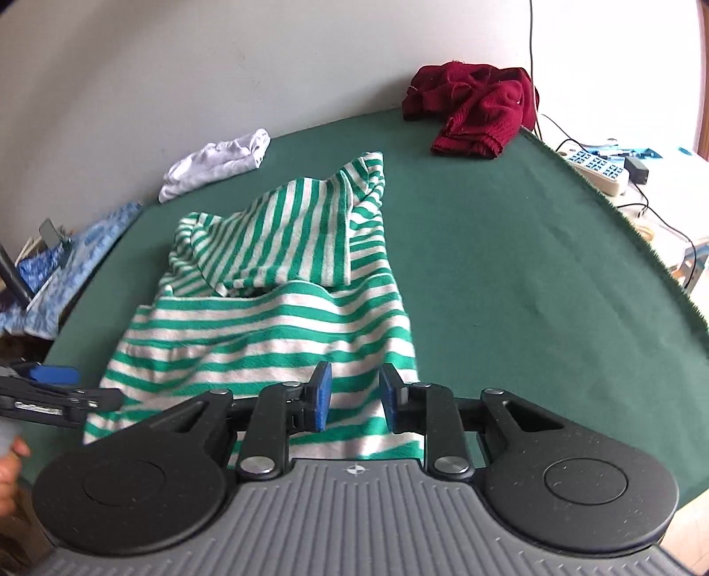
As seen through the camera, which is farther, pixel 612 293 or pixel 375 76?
pixel 375 76

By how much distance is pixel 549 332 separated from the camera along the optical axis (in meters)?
0.212

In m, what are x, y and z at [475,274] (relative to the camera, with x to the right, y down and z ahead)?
(0.098, -0.015, 0.269)

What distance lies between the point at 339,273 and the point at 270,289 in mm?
58

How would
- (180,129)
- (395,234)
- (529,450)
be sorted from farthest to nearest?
(180,129) → (395,234) → (529,450)

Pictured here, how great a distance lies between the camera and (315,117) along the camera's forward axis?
706 mm

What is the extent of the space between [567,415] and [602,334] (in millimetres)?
75

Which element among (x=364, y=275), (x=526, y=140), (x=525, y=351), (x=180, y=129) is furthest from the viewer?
(x=180, y=129)

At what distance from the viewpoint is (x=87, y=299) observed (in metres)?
0.414

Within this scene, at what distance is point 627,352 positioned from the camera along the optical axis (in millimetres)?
180

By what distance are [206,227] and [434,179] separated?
303 millimetres

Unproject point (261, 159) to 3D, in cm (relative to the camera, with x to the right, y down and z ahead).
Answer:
(-19.5, -26.3, 60.3)

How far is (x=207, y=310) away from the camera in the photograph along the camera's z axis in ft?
0.821

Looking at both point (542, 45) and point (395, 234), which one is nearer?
point (395, 234)

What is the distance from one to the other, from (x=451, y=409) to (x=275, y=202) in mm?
325

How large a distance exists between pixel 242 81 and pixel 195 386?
0.724 meters

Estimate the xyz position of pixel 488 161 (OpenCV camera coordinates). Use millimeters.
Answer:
(179, -181, 411)

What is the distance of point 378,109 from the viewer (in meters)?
0.701

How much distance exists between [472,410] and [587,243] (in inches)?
10.72

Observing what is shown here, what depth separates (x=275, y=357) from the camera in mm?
200

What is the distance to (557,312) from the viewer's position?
222 mm

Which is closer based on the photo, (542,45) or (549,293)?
(549,293)

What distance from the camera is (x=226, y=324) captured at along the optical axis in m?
0.236
